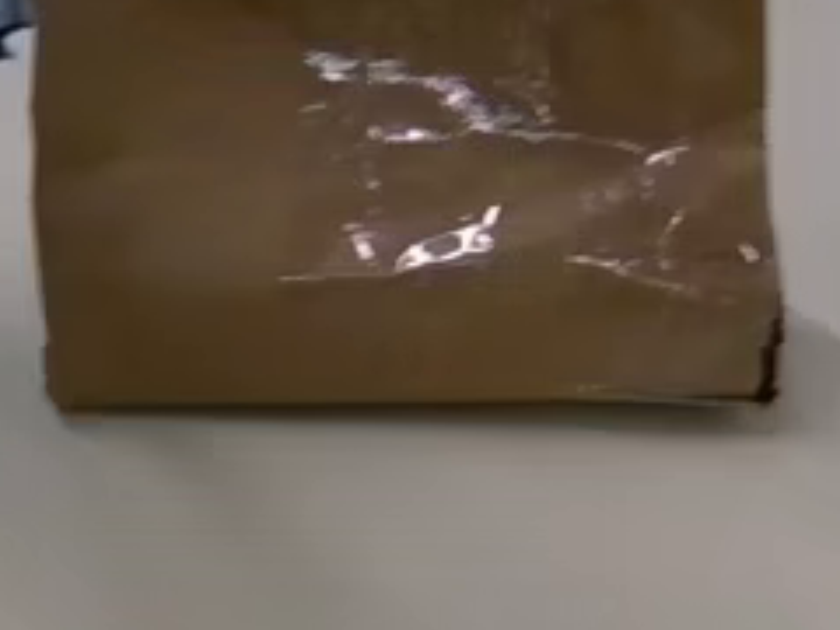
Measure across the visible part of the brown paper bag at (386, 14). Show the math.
Real size ≈ 20.5 cm
Edges: (40, 19), (765, 9)
Apparent size = √((765 - 40)² + (19 - 9)²) = 725 px
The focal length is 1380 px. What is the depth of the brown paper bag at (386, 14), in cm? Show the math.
Distance = focal length · real size / apparent size = 1380 · 20.5 / 725 = 39.0 cm
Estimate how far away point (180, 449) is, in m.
0.386
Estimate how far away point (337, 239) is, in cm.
39.4
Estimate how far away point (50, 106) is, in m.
0.396
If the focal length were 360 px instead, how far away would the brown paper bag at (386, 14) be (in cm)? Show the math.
Distance = focal length · real size / apparent size = 360 · 20.5 / 725 = 10.2 cm
